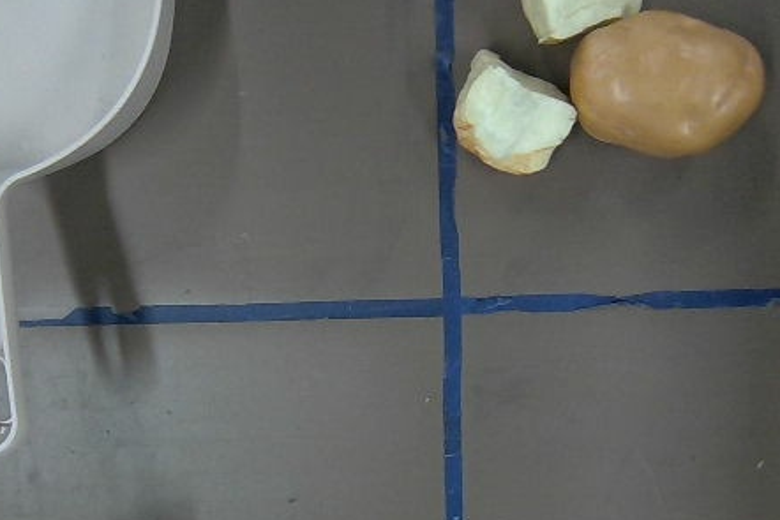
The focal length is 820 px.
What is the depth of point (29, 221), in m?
0.456
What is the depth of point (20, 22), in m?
0.439
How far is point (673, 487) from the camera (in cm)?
46.6
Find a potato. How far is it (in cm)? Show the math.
Pixel: (666, 83)
Edge pixels: (574, 57), (755, 110)
Size in pixels = √((755 − 574)² + (110 − 57)²) = 189 px
Real size ≈ 9.3 cm
Depth = focal length × real size ÷ size in pixels = 820 × 9.3 ÷ 189 = 40.3 cm
